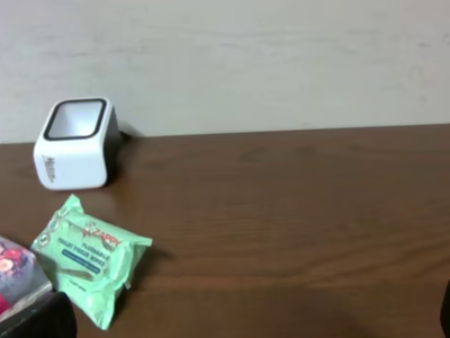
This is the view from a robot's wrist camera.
In a straight line, how far is the mint-green packet from the fingertips? Tell me briefly.
Distance from the fingertips to the mint-green packet: 25.6 centimetres.
